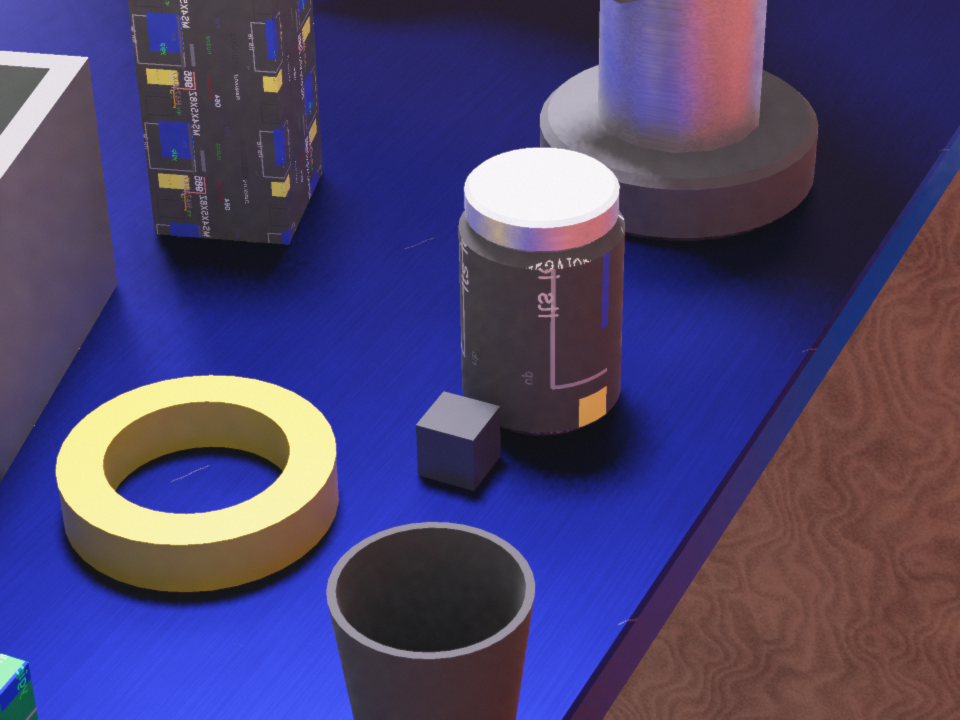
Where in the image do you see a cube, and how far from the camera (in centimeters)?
(458,440), 89.0 centimeters

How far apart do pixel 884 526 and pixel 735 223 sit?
0.579 metres

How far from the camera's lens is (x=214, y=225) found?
3.490ft

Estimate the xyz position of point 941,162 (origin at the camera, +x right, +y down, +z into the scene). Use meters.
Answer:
(0.239, -0.102, 1.127)

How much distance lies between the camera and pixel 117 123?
1169 mm

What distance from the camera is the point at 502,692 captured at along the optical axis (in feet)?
2.334

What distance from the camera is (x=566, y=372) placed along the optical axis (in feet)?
2.980

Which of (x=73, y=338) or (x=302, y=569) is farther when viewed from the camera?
(x=73, y=338)

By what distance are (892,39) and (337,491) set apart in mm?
511

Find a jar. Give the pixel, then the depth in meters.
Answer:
(542, 289), 0.883 meters

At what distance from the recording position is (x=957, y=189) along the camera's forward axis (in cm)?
140.6

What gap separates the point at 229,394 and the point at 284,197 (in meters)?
0.159

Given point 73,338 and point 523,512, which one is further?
point 73,338

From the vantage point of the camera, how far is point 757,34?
1.048 m

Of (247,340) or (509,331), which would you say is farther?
(247,340)

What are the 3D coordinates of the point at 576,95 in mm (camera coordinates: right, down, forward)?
(49, -135, 1113)

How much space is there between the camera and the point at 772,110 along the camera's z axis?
109.7 cm

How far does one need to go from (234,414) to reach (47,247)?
112mm

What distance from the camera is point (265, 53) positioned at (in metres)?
1.004
